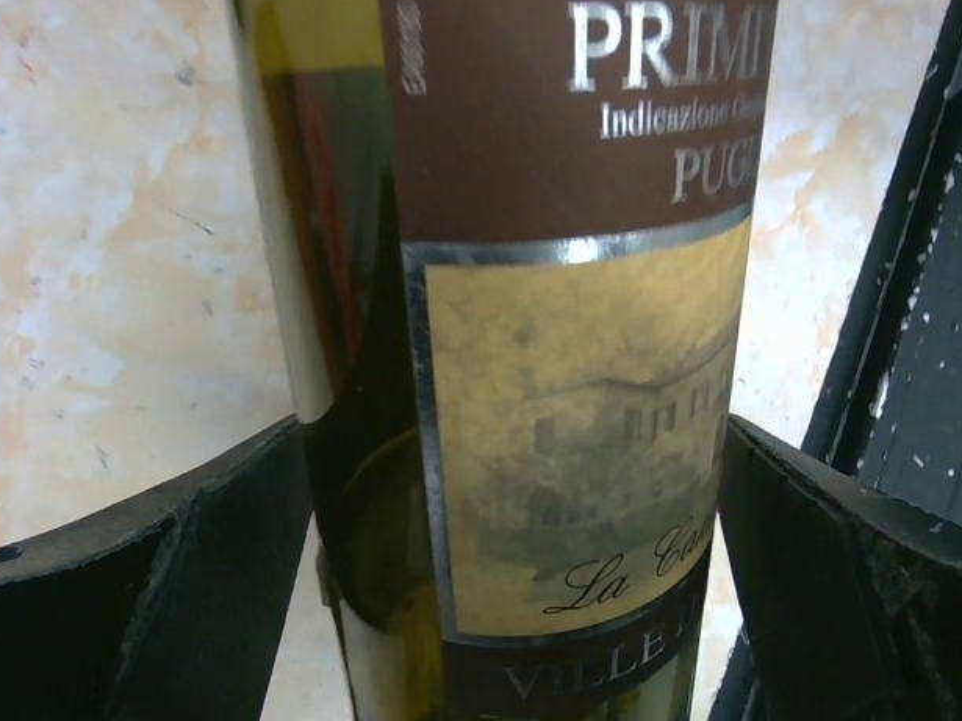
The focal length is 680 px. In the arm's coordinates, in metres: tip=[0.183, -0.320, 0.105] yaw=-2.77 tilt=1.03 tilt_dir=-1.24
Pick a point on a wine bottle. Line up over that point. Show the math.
Wine bottle: pixel (509, 114)
Going straight down, the gripper lands at: (513, 433)
Gap right in the picture: about -0.006 m
Gap up in the picture: about 0.031 m
Picture right, in the arm's axes = (cos(yaw), sin(yaw)) = (cos(-2.77), sin(-2.77)) = (-0.932, -0.363)
Picture up, in the arm's axes = (-sin(yaw), cos(yaw)) = (0.363, -0.932)
Move = gap right * picture right + gap up * picture up = -0.006 * (-0.932, -0.363) + 0.031 * (0.363, -0.932) = (0.017, -0.027) m
Target = tip + move = (0.183, -0.320) + (0.017, -0.027) = (0.200, -0.347) m
Distance to move = sqrt(0.017^2 + (-0.027)^2) = 0.032 m
Lined up before moving (within 0.02 m)? 0.032 >= 0.02, so no
